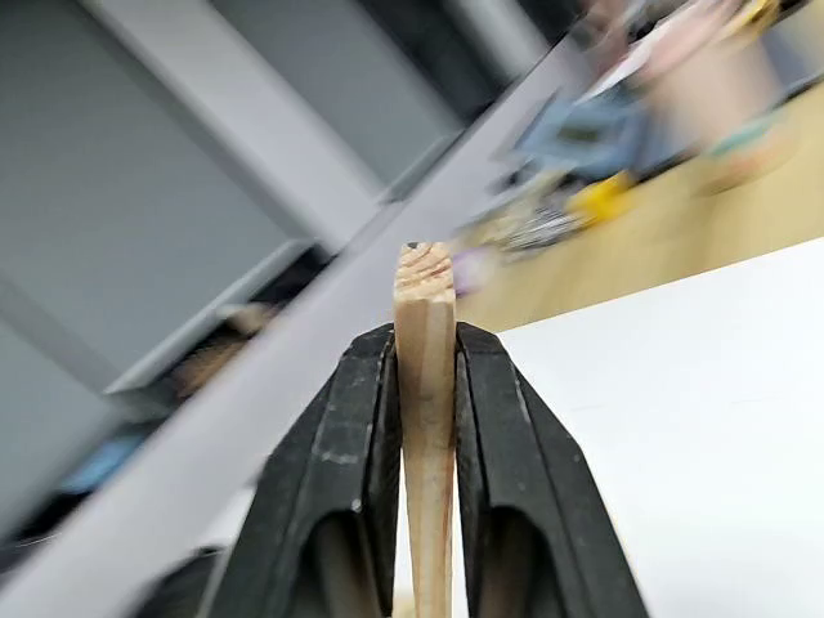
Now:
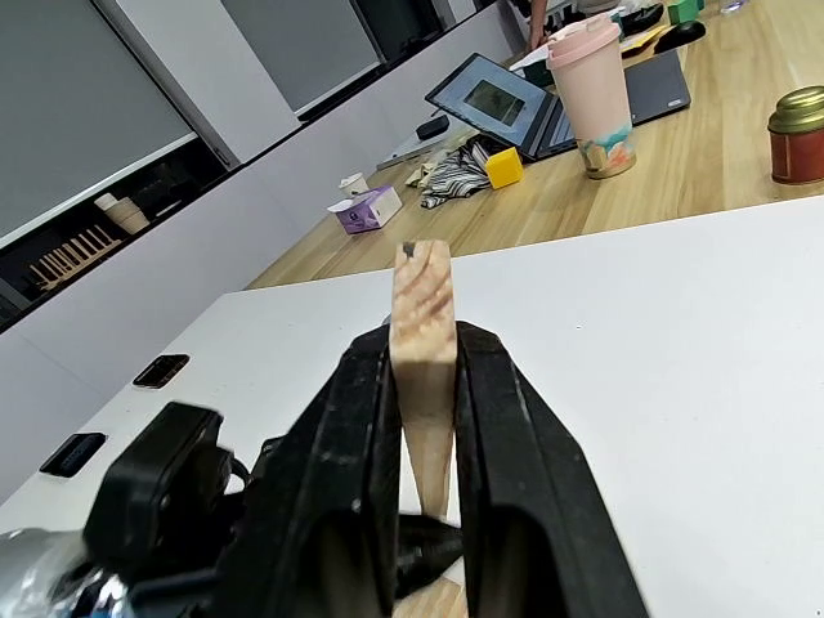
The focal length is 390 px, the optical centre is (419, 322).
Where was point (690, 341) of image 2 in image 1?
out of view
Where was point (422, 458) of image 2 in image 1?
on the gripper
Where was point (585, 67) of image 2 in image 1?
[696, 59]
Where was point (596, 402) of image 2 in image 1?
out of view
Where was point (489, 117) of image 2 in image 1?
[587, 145]
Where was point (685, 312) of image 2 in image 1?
out of view
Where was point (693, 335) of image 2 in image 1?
out of view
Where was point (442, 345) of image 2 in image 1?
moved
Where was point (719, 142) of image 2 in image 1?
out of view
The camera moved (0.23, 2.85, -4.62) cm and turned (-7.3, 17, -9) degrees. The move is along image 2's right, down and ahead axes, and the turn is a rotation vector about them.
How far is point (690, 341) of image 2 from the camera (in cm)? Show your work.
In image 1: out of view, so can't triangulate
Depth by eye ≈ 28.7 cm
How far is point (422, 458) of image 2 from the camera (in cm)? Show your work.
In image 1: it moves with the camera, so can't triangulate
Depth by eye ≈ 10.0 cm
